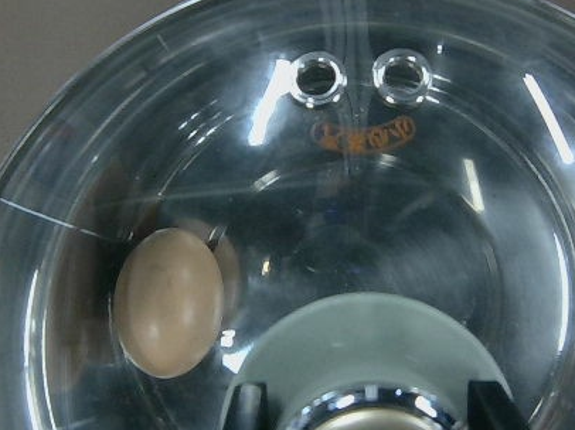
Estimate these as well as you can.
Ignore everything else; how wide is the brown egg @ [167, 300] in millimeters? 41
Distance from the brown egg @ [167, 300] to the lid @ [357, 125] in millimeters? 101
